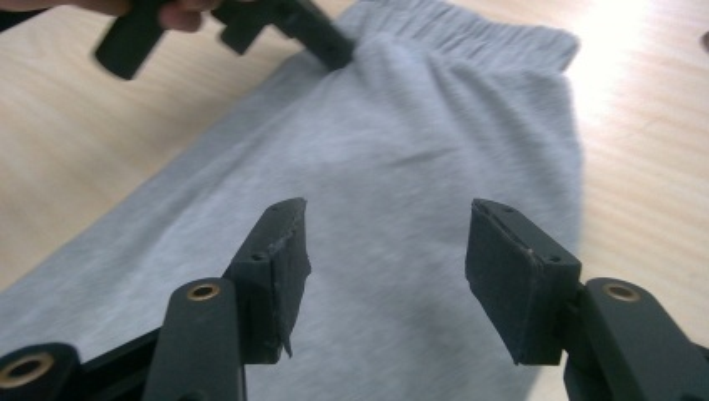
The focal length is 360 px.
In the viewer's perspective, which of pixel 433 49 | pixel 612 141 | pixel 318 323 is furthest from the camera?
pixel 433 49

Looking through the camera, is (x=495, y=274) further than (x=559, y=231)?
No

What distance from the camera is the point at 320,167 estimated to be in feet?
0.674

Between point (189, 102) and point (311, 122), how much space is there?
10.4cm

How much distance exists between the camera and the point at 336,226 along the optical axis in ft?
0.623

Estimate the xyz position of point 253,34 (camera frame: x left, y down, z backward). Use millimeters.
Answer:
(57, -95, -206)

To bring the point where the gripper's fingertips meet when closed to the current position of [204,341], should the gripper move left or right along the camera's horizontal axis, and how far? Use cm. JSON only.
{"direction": "left", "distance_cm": 3.1}

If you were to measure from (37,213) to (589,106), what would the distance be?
13.62 inches

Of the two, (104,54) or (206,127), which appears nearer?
(104,54)

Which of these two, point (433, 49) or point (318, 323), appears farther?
point (433, 49)

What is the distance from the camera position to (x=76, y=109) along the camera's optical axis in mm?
273

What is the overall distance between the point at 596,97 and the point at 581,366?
224 millimetres

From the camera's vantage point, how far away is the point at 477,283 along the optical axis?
0.095 m

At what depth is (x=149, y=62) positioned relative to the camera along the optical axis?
0.981 ft

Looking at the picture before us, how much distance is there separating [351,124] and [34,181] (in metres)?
0.209

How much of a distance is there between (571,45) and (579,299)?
200 mm

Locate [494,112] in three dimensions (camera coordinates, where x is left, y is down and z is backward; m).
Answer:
(-0.079, -0.049, -0.204)

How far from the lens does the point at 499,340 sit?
0.488 ft

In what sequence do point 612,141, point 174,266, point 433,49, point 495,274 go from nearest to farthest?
point 495,274 → point 174,266 → point 612,141 → point 433,49

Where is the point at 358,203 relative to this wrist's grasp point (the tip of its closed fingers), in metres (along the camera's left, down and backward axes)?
(0.006, -0.005, -0.083)

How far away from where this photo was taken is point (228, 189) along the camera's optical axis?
8.19 inches

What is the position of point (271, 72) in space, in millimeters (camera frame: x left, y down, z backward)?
(57, -89, -254)

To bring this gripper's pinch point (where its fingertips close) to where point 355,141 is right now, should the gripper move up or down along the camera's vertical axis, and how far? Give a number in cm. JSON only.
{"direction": "up", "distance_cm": 4.1}

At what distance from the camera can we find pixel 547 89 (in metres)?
0.199

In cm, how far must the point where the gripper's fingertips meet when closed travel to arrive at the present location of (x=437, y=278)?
7.0

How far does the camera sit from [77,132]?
10.12 inches

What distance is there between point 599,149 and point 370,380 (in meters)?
0.180
